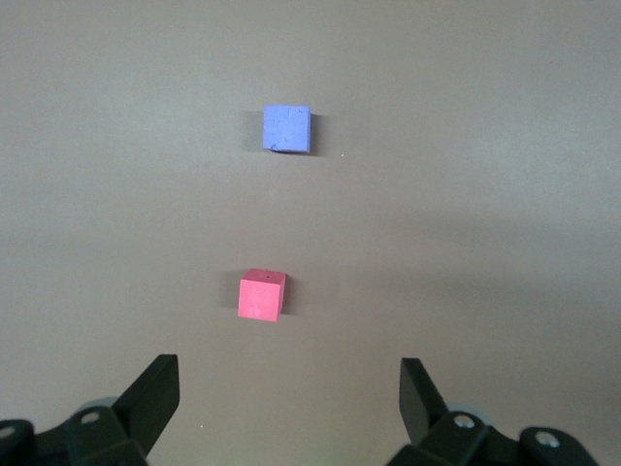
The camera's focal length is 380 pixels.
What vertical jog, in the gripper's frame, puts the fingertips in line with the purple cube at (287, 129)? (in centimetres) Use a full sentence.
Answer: In the eye-in-hand camera, the up/down gap between the gripper's aim and the purple cube at (287, 129) is 17.7 cm up.
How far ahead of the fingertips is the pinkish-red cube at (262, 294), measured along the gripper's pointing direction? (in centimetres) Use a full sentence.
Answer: Moving straight along its axis, the tool tip reaches the level of the pinkish-red cube at (262, 294) after 38.6 cm.
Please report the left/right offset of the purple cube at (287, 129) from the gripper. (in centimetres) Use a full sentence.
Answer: The horizontal offset in the image from the tool tip to the purple cube at (287, 129) is 2.5 cm to the left.
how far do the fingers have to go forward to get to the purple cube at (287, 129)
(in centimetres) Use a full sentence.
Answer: Along the gripper's pointing direction, the purple cube at (287, 129) lies ahead of the fingertips by 36.3 cm.
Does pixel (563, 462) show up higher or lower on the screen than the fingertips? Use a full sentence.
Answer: In the picture, pixel (563, 462) appears lower than the fingertips.
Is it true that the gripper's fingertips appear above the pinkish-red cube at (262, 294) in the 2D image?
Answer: No.
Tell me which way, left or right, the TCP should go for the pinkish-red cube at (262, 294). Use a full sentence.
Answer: In this image, the pinkish-red cube at (262, 294) sits on the gripper's left.
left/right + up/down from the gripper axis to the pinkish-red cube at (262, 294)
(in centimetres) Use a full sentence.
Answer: The sideways and vertical offset from the gripper's axis to the pinkish-red cube at (262, 294) is 6.6 cm to the left and 5.6 cm down.
